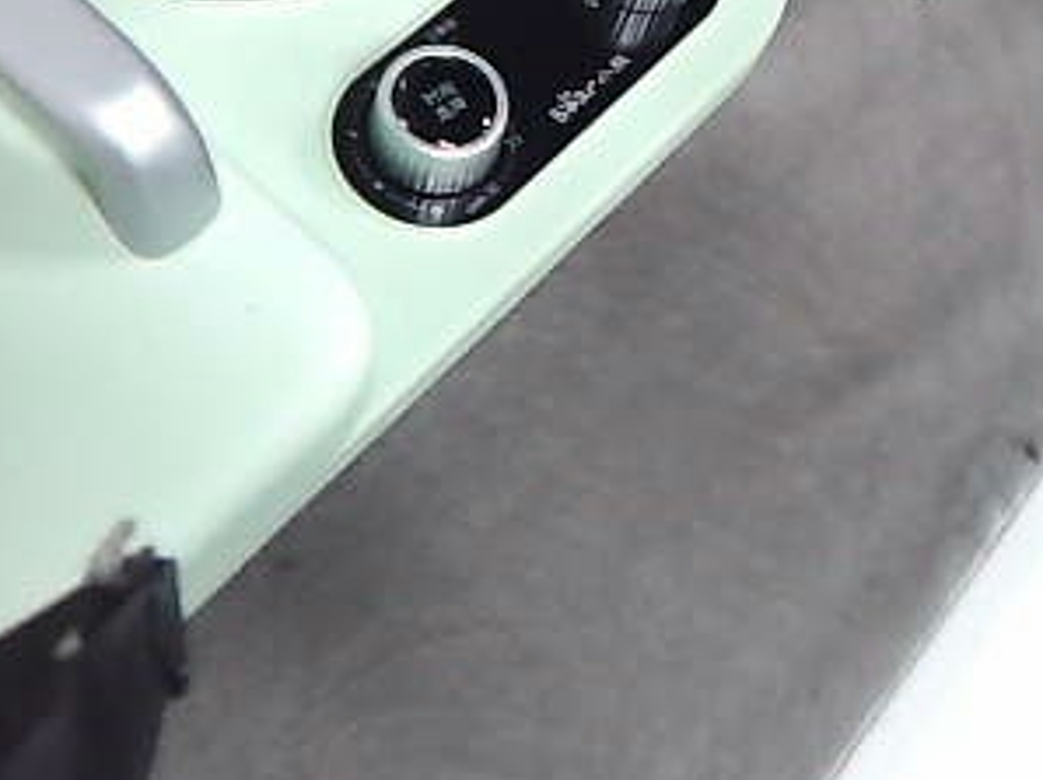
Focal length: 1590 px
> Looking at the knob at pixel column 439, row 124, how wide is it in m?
0.03m
